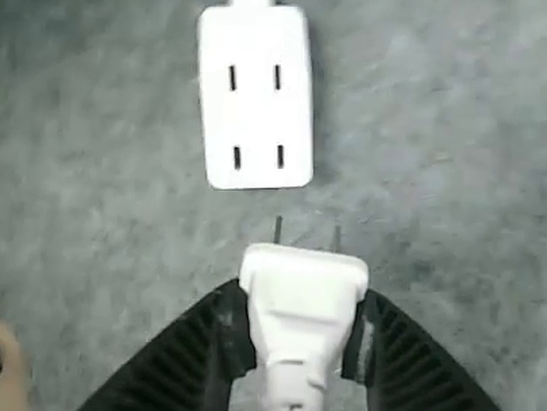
Comparing the white two-prong plug at 304,288 with the white outlet block at 253,98, the object at greater depth is the white outlet block.
Comparing the spot at 61,400 with the spot at 274,352, the object at greater depth is the spot at 61,400.
The spot at 272,226 lies at roughly 0.21 meters from the camera.
From the look of it, the spot at 19,300 is 0.21 meters from the camera.
The spot at 161,183 lies at roughly 0.20 meters from the camera.
The spot at 505,198 has a depth from the camera of 0.21 meters.
The distance between the camera and the spot at 8,257 comes out to 0.21 meters.
